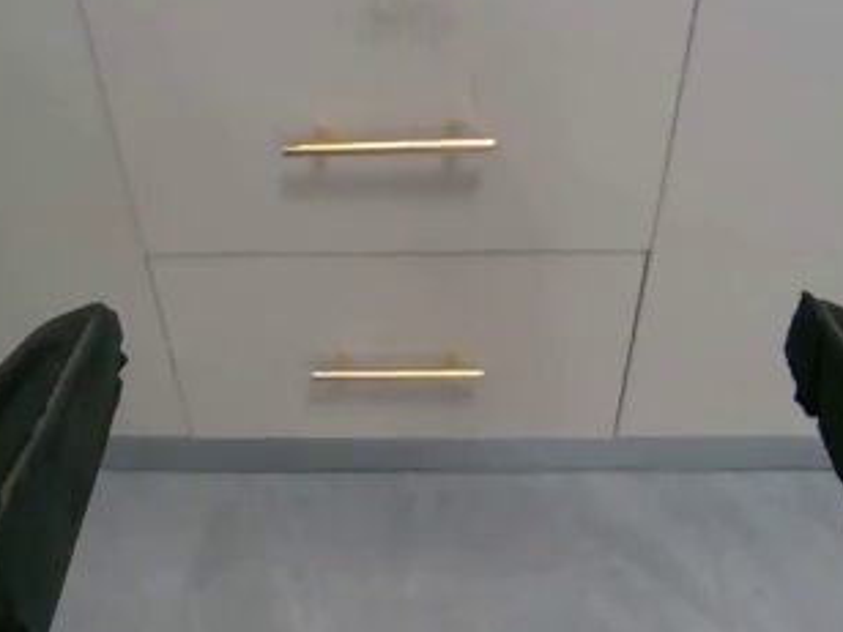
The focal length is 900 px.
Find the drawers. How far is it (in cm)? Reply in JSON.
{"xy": [390, 102], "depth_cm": 65.2}
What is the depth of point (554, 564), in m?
0.84
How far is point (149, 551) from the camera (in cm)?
86.7
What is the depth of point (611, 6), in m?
0.60
